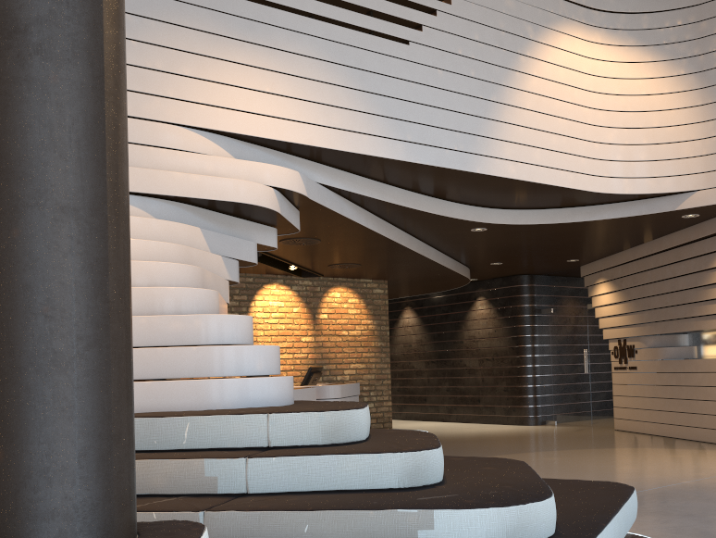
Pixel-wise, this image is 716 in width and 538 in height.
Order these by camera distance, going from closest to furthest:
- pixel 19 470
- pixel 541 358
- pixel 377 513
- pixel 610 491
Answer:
pixel 19 470, pixel 377 513, pixel 610 491, pixel 541 358

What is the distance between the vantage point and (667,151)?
880 cm

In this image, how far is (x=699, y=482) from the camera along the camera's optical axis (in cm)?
691

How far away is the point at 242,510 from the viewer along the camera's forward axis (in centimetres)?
324

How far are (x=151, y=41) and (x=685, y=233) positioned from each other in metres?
6.98

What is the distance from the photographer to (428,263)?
36.9 ft

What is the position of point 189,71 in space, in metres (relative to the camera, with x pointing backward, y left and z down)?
(-6.06, 1.21, -1.41)

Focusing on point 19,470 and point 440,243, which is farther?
point 440,243

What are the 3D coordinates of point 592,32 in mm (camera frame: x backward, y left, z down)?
(-8863, -2508, -2509)

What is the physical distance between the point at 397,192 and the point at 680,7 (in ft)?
12.5

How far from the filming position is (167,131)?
5.91 m

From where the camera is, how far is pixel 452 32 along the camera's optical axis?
25.1 feet

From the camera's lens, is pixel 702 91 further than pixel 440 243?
No

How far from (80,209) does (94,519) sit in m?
0.69

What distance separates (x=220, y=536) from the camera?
3235 mm

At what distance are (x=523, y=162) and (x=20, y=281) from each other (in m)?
6.75

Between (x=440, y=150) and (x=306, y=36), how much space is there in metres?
1.56

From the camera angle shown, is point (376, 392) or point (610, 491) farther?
point (376, 392)

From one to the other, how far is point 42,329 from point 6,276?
14 centimetres

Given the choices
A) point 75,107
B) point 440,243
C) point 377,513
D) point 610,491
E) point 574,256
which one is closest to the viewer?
point 75,107

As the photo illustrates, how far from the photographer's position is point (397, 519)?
10.2ft

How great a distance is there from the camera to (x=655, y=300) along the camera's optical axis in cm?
1123

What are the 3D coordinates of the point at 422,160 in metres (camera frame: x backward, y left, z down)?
(-7.26, -0.57, -0.95)
